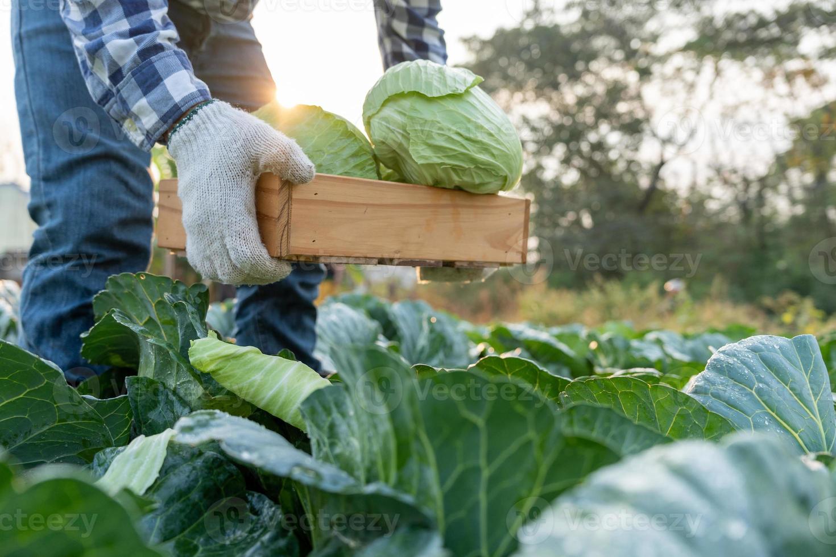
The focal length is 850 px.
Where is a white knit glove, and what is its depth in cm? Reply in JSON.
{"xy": [230, 190], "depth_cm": 81.4}
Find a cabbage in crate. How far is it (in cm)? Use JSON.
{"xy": [441, 129], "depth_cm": 90.1}
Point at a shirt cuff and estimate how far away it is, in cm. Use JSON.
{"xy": [156, 97], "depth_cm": 82.2}
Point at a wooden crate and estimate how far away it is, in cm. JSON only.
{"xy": [375, 224], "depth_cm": 87.5}
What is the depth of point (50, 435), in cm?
66.0
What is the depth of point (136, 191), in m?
1.021
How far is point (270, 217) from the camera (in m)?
0.844
